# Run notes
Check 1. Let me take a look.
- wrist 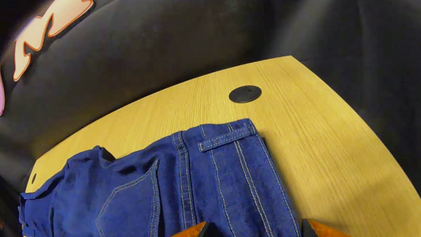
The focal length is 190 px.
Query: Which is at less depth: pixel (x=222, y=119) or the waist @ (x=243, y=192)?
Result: The waist @ (x=243, y=192)
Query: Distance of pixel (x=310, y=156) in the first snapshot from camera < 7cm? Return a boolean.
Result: False
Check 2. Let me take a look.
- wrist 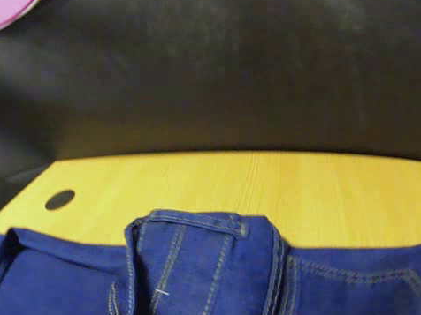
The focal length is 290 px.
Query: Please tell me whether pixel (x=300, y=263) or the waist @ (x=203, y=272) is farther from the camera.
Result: Pixel (x=300, y=263)
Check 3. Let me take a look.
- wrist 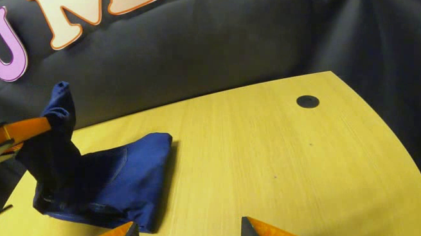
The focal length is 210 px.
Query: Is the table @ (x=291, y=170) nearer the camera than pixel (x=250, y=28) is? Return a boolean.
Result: True
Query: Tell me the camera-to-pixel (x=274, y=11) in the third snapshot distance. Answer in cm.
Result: Around 45.5cm
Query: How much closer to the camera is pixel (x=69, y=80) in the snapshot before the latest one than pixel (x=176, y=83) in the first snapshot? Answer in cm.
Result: 11.4cm
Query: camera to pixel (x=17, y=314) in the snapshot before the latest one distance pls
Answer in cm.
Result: Around 16.4cm
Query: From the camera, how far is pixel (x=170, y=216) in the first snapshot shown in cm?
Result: Around 14.2cm
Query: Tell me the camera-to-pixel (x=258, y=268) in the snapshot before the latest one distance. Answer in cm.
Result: Around 16.1cm
